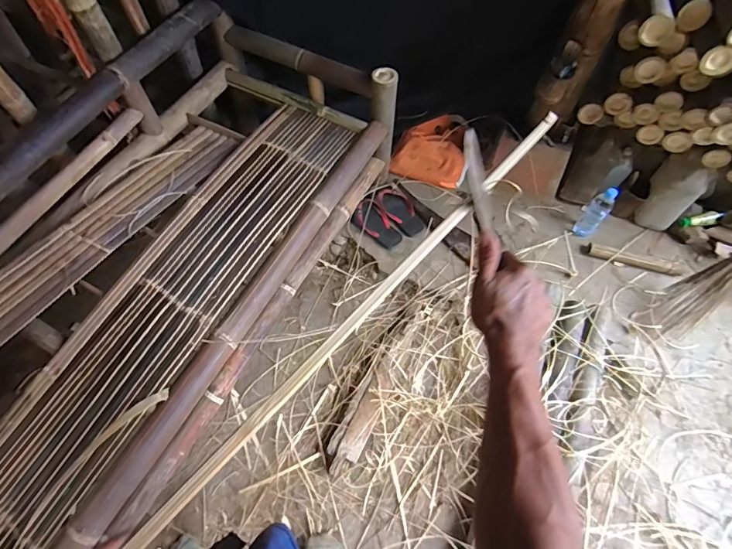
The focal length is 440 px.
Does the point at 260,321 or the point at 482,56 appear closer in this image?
the point at 260,321

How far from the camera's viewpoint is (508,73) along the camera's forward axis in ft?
4.619

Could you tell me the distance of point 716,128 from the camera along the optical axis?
107.8 centimetres

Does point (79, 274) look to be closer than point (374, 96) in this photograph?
Yes

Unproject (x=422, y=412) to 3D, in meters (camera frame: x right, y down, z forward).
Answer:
(0.164, 0.403, 1.278)

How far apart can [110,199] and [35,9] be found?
0.458 metres

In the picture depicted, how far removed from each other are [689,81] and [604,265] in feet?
1.864

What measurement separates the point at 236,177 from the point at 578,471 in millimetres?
1233

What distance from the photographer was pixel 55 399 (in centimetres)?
100.9

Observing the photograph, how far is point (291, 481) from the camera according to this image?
3.899 feet

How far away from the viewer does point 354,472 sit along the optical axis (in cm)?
120.9

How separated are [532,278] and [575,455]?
882 mm

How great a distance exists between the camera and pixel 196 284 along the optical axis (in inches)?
44.28

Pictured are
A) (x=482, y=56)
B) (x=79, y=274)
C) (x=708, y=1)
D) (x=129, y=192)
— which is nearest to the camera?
(x=708, y=1)

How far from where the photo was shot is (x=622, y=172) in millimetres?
1465

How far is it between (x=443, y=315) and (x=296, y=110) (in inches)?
31.84

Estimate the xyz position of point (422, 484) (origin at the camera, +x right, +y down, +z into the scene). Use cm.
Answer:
(15.3, 57.4, 119.8)

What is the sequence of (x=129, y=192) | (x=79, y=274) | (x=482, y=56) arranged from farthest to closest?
(x=482, y=56) > (x=129, y=192) > (x=79, y=274)

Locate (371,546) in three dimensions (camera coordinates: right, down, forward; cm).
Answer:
(1.5, 69.5, 112.1)

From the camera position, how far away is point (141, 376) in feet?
3.381

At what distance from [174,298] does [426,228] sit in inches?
33.31

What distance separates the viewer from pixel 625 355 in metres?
1.297
